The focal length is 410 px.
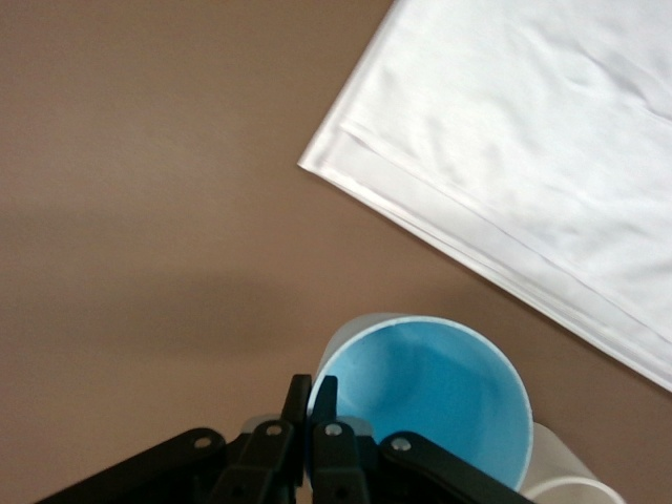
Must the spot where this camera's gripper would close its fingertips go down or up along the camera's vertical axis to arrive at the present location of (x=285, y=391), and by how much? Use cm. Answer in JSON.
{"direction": "down", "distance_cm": 5.7}

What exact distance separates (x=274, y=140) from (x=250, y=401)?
0.227 metres

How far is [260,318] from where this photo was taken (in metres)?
0.349

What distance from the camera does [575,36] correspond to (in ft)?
1.040

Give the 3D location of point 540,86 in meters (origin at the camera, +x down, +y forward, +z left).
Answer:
(-0.136, 0.322, -0.160)

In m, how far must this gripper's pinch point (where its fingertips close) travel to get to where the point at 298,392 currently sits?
0.024

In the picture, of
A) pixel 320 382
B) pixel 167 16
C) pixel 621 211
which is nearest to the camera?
pixel 320 382

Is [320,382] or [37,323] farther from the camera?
[37,323]

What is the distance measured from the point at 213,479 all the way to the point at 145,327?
0.903ft

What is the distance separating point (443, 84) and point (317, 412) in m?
0.279

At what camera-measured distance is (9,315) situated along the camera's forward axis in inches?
13.55

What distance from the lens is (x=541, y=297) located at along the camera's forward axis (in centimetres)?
34.3

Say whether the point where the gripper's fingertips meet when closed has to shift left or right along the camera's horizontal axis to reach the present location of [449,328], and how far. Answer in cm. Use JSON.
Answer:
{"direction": "right", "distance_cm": 5.5}

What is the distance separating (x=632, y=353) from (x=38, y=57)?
54.9 cm

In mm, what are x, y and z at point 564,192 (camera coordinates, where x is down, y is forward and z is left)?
(-53, 334, -186)

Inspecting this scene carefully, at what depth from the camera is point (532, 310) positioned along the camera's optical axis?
1.156 feet

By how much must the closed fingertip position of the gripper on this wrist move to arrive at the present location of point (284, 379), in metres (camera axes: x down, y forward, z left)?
(0.046, 0.194, 0.038)

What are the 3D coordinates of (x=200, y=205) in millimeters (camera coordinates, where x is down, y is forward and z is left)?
(-42, 333, 114)

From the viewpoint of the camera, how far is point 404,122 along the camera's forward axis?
1.057 feet

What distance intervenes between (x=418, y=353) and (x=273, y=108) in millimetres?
222

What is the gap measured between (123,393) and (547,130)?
0.424m

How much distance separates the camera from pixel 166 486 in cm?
9.7

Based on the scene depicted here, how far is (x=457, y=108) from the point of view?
12.70 inches

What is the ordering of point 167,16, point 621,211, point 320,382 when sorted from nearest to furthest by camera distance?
point 320,382
point 167,16
point 621,211

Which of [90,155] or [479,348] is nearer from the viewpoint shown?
[479,348]

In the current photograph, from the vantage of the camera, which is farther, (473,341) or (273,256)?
(273,256)

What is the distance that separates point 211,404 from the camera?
1.183 ft
